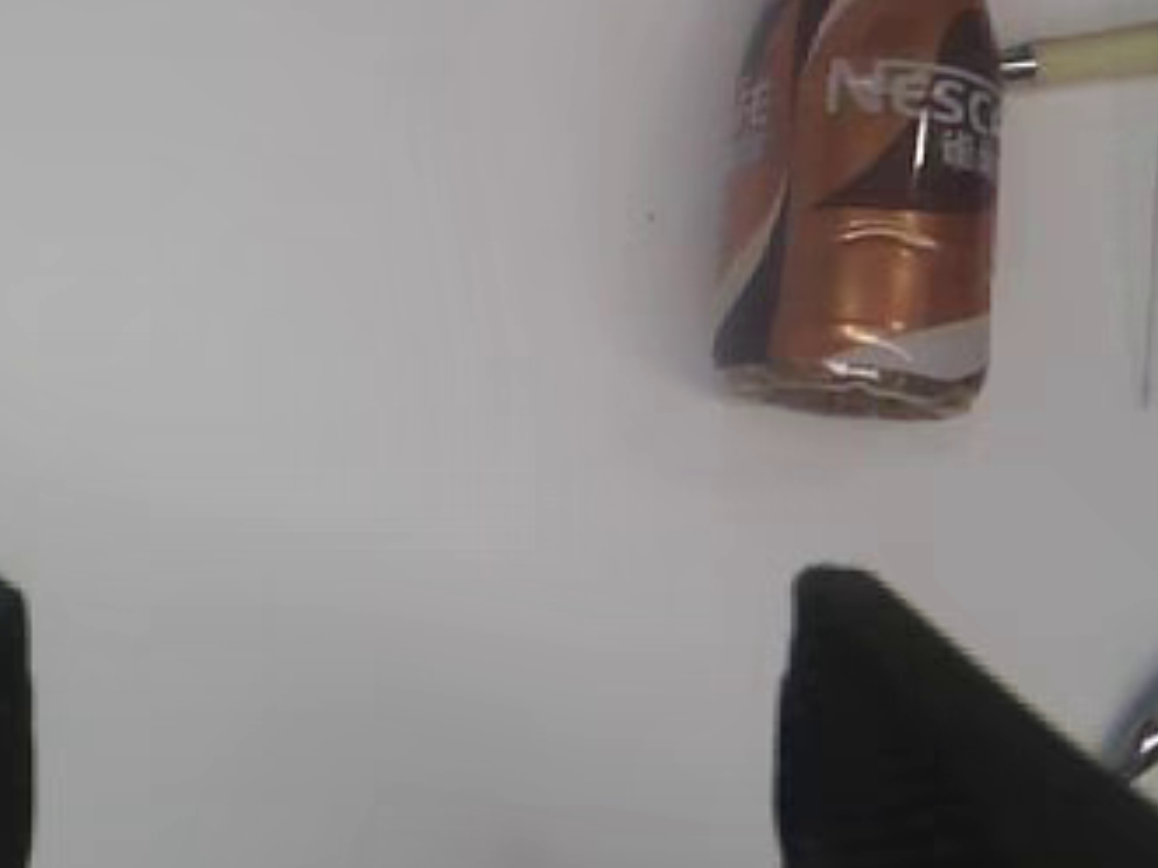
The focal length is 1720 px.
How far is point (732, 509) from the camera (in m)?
0.398
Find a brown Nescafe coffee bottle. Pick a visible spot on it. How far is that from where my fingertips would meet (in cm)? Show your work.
Where the fingertips would meet: at (411, 699), depth ≈ 12.0 cm
Brown Nescafe coffee bottle: at (858, 222), depth ≈ 35.3 cm
Ahead = object depth − fingertip depth = 35.3 − 12.0 = 23.3 cm
Right of the fingertips ≈ 9.6 cm
Down from the fingertips ≈ -3.6 cm
Distance = √(ahead² + right² + down²) = √(23.3² + 9.6² + (-3.6)²) = 25.5 cm
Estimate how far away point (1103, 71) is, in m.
0.412
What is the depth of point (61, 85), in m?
0.415
